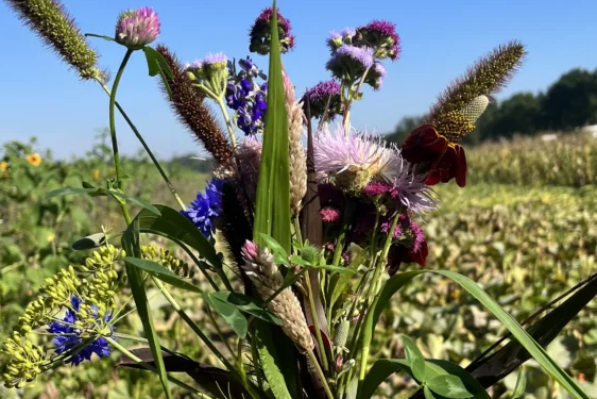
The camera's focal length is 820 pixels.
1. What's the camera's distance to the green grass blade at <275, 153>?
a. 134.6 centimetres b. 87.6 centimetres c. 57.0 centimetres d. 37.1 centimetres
d. 37.1 centimetres
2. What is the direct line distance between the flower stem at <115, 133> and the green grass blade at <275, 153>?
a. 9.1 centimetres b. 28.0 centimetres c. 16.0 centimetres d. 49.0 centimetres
a. 9.1 centimetres
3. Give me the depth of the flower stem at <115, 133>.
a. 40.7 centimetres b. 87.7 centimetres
a. 40.7 centimetres
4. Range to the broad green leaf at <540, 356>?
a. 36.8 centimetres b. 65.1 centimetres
a. 36.8 centimetres
